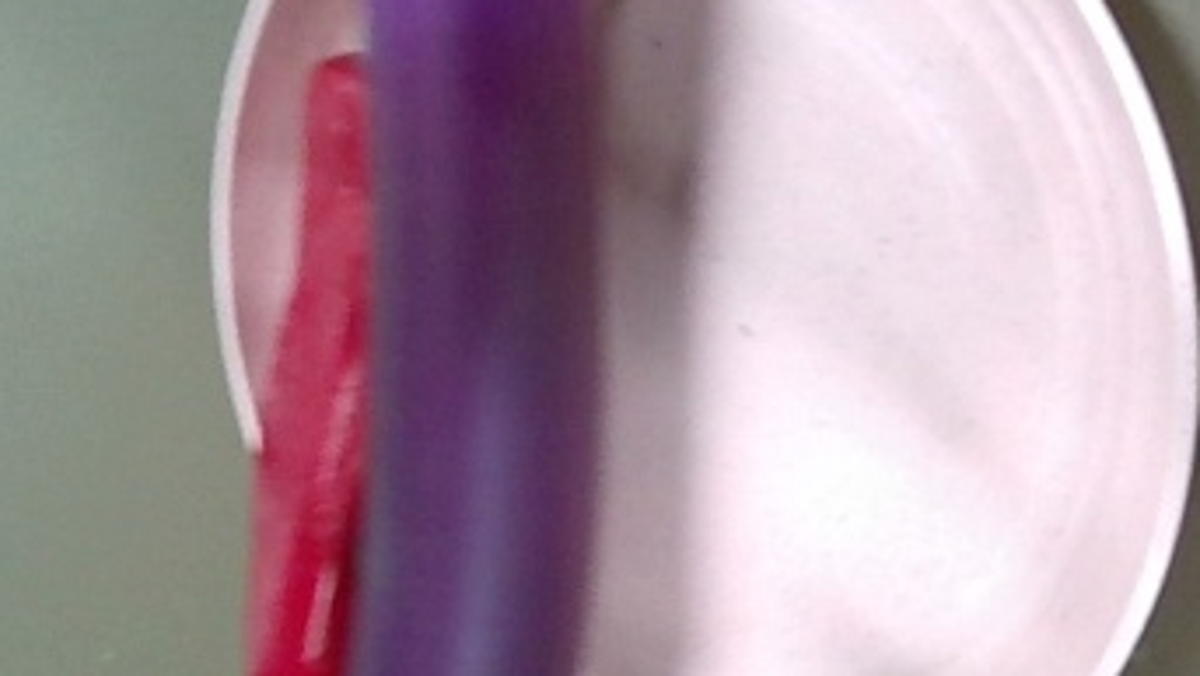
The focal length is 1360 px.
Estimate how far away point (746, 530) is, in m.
0.245
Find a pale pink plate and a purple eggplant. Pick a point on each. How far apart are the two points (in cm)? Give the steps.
Pale pink plate: at (876, 334), depth ≈ 22.7 cm
Purple eggplant: at (470, 362), depth ≈ 20.5 cm
Offset in the image plane ≈ 6.3 cm
Depth offset = 22.7 − 20.5 = 2.2 cm
Straight-line distance = √(offset in the image plane² + depth offset²) = √(6.3² + 2.2²) = 6.7 cm
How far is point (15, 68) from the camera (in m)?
0.341
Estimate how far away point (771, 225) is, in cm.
23.4
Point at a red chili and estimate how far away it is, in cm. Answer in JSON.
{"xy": [309, 471], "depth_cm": 24.6}
